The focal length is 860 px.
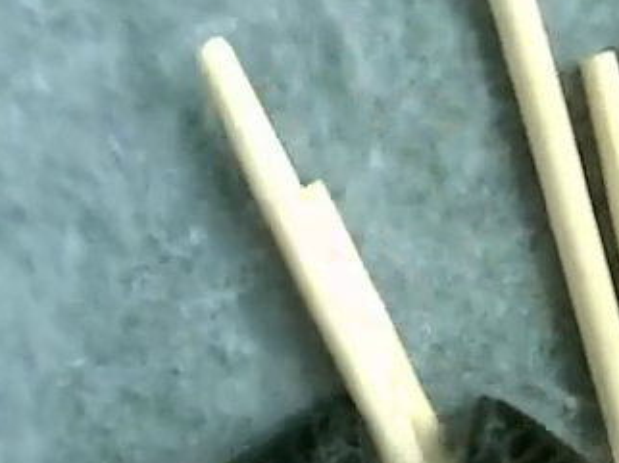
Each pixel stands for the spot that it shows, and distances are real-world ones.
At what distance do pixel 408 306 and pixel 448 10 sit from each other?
40mm

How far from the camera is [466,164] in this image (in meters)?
0.115

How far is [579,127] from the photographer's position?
4.56 inches

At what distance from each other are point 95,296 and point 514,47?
0.063 m

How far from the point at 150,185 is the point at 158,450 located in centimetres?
3.5

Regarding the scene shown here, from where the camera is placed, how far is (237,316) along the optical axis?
11.6 centimetres

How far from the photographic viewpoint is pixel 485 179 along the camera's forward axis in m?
0.116

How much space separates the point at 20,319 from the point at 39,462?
0.019m

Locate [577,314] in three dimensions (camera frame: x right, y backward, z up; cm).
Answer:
(3.7, -11.7, -1.1)

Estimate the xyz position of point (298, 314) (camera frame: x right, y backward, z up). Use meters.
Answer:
(-0.001, -0.116, -0.011)

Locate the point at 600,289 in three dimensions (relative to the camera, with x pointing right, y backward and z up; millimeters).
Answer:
(40, -114, -8)

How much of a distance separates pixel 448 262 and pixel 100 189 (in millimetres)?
46

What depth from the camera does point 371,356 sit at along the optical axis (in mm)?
113

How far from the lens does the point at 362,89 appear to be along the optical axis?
0.114m

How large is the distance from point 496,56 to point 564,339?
40mm

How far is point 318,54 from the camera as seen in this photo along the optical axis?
0.113m

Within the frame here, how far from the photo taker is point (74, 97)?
4.42 inches

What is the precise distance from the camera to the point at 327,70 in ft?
0.372
